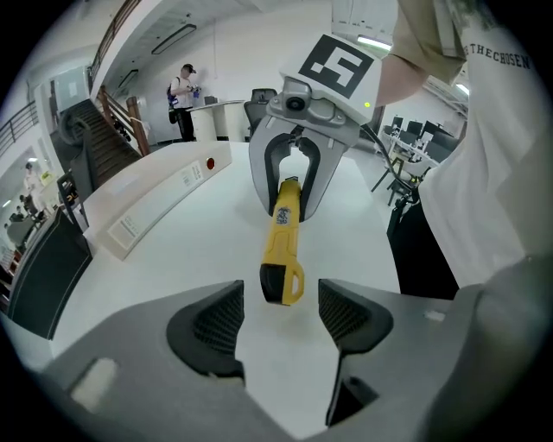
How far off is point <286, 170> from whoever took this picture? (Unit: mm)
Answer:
311 millimetres.
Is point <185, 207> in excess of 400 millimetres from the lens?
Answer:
No.
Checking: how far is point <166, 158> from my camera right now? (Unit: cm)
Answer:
21.8 centimetres.
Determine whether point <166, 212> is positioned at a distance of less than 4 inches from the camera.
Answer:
No.
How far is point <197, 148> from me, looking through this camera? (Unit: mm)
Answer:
253 millimetres.
